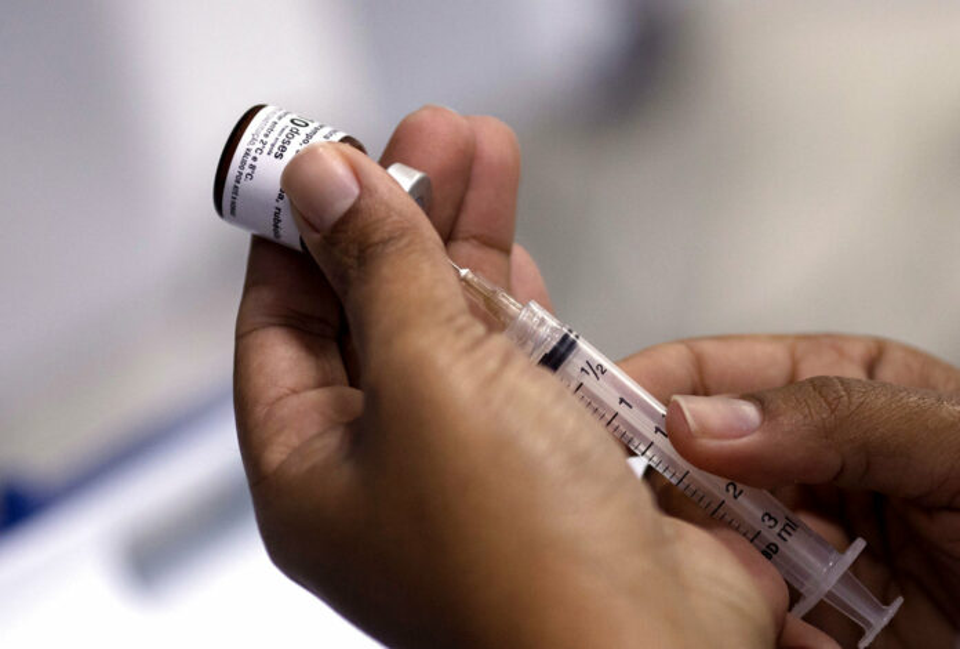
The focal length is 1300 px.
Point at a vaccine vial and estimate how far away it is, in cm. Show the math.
Location: (264, 170)
Edge pixels: (243, 228), (288, 111)
Span in pixels = √((288 − 243)² + (228 − 111)²) = 125 px
Real span ≈ 2.3 cm
Distance = focal length × real span / span in pixels = 1300 × 2.3 / 125 = 23.9 cm
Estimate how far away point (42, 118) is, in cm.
31.2
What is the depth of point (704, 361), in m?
0.29
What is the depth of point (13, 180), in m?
0.31
